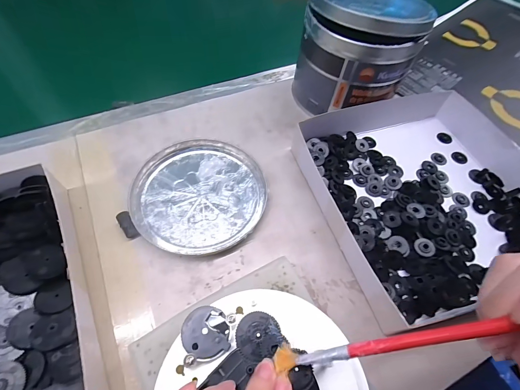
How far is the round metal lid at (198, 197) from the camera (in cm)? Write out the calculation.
Endpoints: (128, 197), (267, 197)
True span ~ 13.8 cm
Span in the image = 267 - 128 = 139 px
Focal length ~ 280 px
Distance = focal length * true span / span in the image = 280 * 13.8 / 139 = 27.8 cm
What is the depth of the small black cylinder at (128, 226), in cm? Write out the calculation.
Endpoints: (120, 212), (133, 238)
True span ~ 2.7 cm
Span in the image = sqrt((133 - 120)**2 + (238 - 212)**2) = 29 px
Distance = focal length * true span / span in the image = 280 * 2.7 / 29 = 26.1 cm
